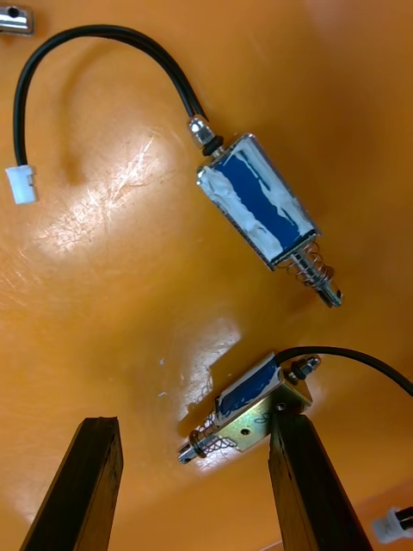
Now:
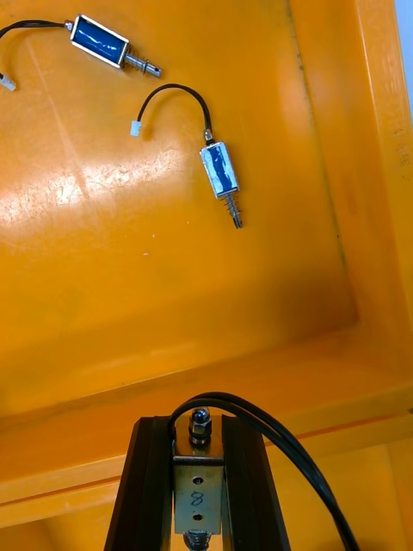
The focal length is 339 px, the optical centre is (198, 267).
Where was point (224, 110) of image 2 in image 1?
[218, 54]
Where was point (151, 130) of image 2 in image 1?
[71, 165]
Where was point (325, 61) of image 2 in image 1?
out of view
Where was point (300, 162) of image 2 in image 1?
out of view
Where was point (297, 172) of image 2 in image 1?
out of view
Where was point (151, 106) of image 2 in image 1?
[48, 111]
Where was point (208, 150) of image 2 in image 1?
[217, 169]
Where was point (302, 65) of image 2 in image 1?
out of view
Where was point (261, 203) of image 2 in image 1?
[360, 231]
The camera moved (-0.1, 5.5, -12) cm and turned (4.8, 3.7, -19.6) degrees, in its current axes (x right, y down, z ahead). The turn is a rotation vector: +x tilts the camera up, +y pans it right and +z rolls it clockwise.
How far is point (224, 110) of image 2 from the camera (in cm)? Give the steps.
In image 1: (218, 54)
Lens distortion: small
With the camera's turn undone = (218, 54) rotated by (-4.8, -3.7, 19.6) degrees = (258, 107)
Disparity in x = 258 − 224 = 34 px
Pixels from centre = 258 − 198 = 60 px
Depth = (focal length × move right − pixels from centre × move ahead) ÷ disparity = (339 × (-0.1) − 60 × (-12)) ÷ 34 = (-33.9 − (-720)) ÷ 34 = 686.1 ÷ 34 = 20.2 cm
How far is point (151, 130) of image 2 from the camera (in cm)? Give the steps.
In image 1: (71, 165)
Lens distortion: small
With the camera's turn undone = (71, 165) rotated by (-4.8, -3.7, 19.6) degrees = (87, 153)
Disparity in x = 87 − 151 = -64 px
Pixels from centre = 87 − 198 = -111 px
Depth = (focal length × move right − pixels from centre × move ahead) ÷ disparity = (339 × (-0.1) − (-111) × (-12)) ÷ (-64) = (-33.9 − 1332) ÷ (-64) = -1365.9 ÷ (-64) = 21.3 cm
